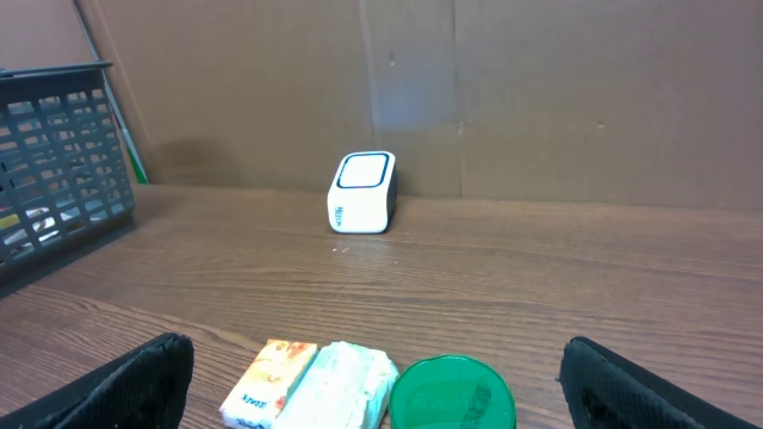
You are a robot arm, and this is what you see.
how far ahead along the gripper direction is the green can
0.075 m

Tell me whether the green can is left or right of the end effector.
Right

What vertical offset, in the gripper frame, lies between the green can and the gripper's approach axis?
Down 0.102 m

